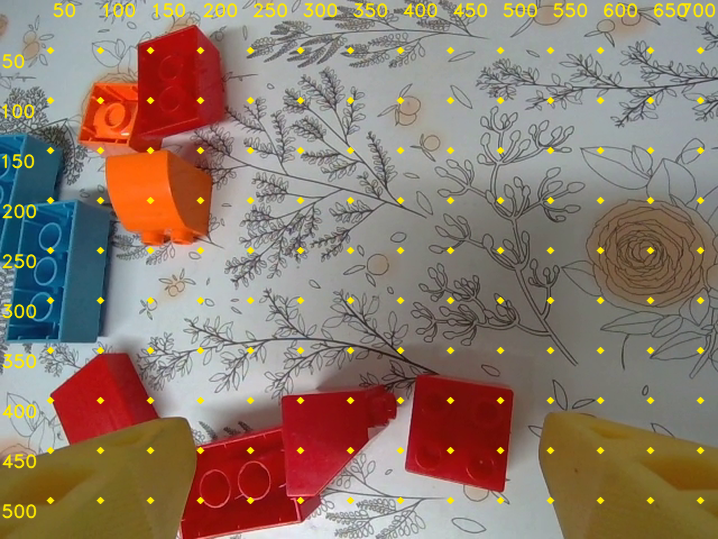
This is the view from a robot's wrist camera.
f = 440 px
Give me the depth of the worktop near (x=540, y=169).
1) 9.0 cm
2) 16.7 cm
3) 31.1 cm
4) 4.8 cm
2
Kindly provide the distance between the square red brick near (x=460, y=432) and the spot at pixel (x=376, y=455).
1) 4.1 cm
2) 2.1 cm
1
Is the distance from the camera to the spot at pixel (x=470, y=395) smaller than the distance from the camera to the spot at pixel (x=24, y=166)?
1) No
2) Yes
2
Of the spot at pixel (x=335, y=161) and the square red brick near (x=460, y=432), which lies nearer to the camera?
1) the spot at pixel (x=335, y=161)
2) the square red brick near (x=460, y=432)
2
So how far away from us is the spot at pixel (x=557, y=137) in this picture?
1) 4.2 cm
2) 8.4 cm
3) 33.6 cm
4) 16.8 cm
4
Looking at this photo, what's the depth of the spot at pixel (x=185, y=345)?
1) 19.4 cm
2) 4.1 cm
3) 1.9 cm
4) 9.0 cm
1
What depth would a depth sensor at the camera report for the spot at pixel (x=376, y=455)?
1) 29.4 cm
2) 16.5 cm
2
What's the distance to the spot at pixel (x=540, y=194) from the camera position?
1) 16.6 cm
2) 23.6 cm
1
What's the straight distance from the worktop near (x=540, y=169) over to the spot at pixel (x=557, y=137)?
1.5 cm
